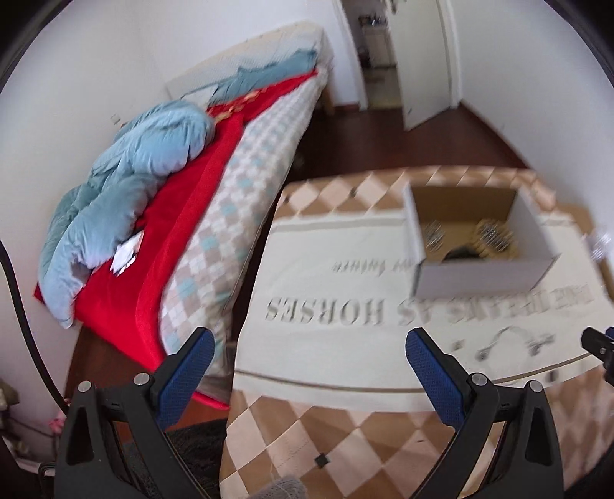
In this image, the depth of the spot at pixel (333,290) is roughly 28.6 cm.
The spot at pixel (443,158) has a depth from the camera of 108.1 cm.
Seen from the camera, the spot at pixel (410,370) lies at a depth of 20.4 cm.
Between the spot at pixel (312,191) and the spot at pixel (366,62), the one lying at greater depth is the spot at pixel (366,62).
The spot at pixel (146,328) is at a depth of 28.5 cm.
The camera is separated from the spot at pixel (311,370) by 23.4 cm.
